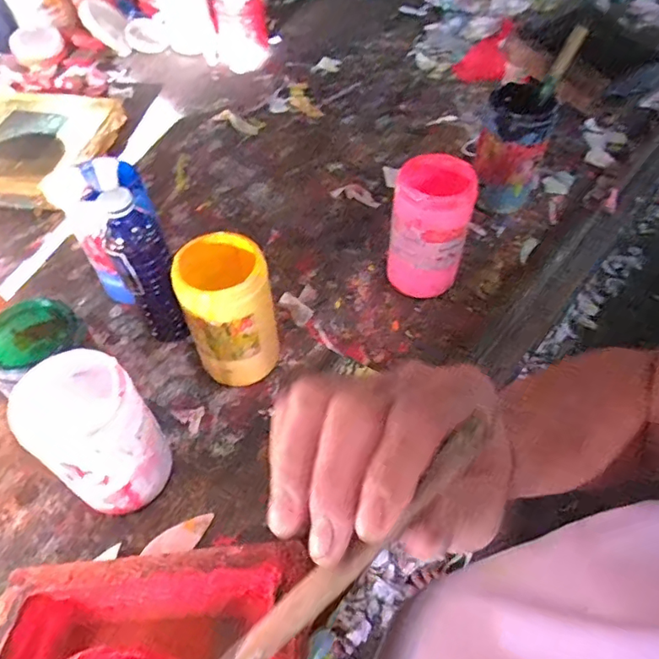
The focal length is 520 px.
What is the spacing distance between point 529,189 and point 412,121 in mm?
294

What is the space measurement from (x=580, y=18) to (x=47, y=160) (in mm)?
1104

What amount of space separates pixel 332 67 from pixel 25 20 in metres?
0.626

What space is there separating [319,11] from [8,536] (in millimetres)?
1354

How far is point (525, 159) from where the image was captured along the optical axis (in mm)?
745

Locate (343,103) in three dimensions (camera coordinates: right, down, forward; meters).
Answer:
(0.028, -0.437, 1.013)

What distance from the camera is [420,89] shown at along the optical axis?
1.043 m

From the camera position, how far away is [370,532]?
180 mm

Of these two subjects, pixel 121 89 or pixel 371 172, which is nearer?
pixel 371 172

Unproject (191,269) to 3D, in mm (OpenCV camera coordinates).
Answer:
(-155, -67, 591)

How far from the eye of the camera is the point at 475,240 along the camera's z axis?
770 millimetres

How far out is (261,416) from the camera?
0.606 meters

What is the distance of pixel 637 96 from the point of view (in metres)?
0.936

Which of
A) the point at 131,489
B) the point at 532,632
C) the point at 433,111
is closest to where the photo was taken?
the point at 532,632

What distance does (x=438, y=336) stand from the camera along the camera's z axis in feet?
2.235

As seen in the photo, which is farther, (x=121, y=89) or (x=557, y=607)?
(x=121, y=89)

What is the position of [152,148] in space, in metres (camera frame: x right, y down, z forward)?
(-0.303, -0.309, 0.905)

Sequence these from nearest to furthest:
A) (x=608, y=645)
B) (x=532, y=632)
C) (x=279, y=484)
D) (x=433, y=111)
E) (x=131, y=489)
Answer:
1. (x=279, y=484)
2. (x=608, y=645)
3. (x=532, y=632)
4. (x=131, y=489)
5. (x=433, y=111)

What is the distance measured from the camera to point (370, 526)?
7.09 inches

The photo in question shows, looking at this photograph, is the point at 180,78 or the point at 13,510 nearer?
the point at 13,510

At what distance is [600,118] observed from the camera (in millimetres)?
920

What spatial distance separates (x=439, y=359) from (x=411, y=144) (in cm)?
42.6

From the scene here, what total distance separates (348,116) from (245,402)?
0.654 meters
